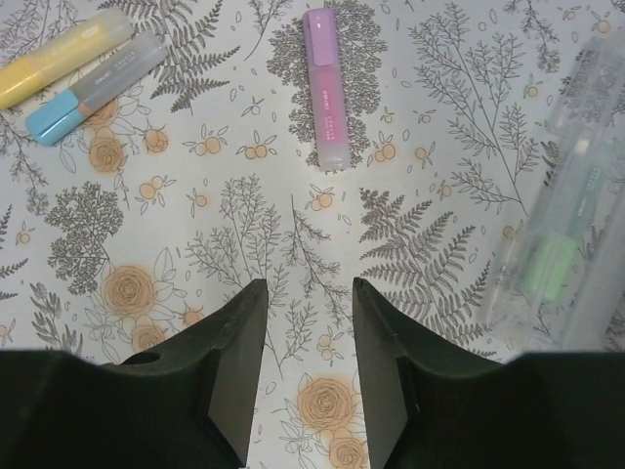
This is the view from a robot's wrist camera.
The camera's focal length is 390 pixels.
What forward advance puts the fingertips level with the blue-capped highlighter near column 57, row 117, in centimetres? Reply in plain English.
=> Counting only the direction the gripper points, the blue-capped highlighter near column 57, row 117 is ahead of the jaw tips by 16.2 cm.
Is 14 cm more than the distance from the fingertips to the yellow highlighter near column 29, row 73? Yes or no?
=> no
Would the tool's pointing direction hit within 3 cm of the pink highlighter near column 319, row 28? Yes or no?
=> yes
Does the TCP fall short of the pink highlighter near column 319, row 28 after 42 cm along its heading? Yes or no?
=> no
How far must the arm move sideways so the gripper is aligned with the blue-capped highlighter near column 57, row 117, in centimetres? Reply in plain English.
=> The left/right gap between the gripper fingers and the blue-capped highlighter near column 57, row 117 measures 18.5 cm left.
